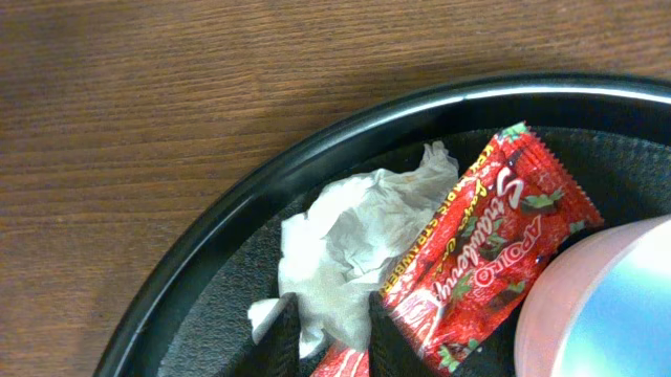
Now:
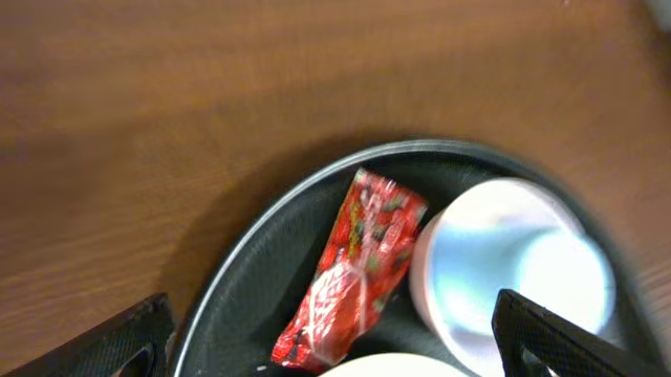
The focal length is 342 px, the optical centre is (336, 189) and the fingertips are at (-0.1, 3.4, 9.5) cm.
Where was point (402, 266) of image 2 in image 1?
[507, 305]
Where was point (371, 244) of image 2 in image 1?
[471, 261]
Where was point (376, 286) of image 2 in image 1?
[456, 326]
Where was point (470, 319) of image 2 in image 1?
out of view
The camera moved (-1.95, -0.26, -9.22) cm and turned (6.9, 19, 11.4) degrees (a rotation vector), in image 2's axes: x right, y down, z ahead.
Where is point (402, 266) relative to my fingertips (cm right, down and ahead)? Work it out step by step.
Match in image 1: (507, 305)
Lens distortion: small
With the camera's turn undone = (507, 305) rotated by (-6.9, -19, -11.4) degrees = (407, 314)
Shift in y = 314 - 266 = 48 px
Pixels from centre = 314 - 189 = 125 px
Depth = (focal length * move down - pixels from centre * move ahead) / shift = (342 * (-0.26) - 125 * (-9.22)) / 48 = (-88.92 - (-1152.5)) / 48 = 1063.58 / 48 = 22.2 cm
Right of the camera = (x - centre x) * depth / focal length = (402 - 336) * 22.2 / 342 = 4.3 cm
Down from the camera = (y - centre y) * depth / focal length = (266 - 189) * 22.2 / 342 = 5.0 cm
From the fingertips = (right, down, depth) - fingertips = (4.3, 5.0, 22.2) - (-0.1, 3.4, 9.5) = (4.4, 1.6, 12.7) cm
Between the fingers? no
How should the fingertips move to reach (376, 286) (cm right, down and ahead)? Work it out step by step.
Match in image 1: (456, 326)
Lens distortion: small
With the camera's turn undone = (456, 326) rotated by (-6.9, -19, -11.4) degrees = (369, 349)
Shift in y = 349 - 286 = 63 px
Pixels from centre = 349 - 189 = 160 px
Depth = (focal length * move down - pixels from centre * move ahead) / shift = (342 * (-0.26) - 160 * (-9.22)) / 63 = (-88.92 - (-1475.2)) / 63 = 1386.28 / 63 = 22.0 cm
Right of the camera = (x - centre x) * depth / focal length = (376 - 336) * 22.0 / 342 = 2.6 cm
Down from the camera = (y - centre y) * depth / focal length = (286 - 189) * 22.0 / 342 = 6.2 cm
From the fingertips = (right, down, depth) - fingertips = (2.6, 6.2, 22.0) - (-0.1, 3.4, 9.5) = (2.7, 2.8, 12.5) cm
Between the fingers? no
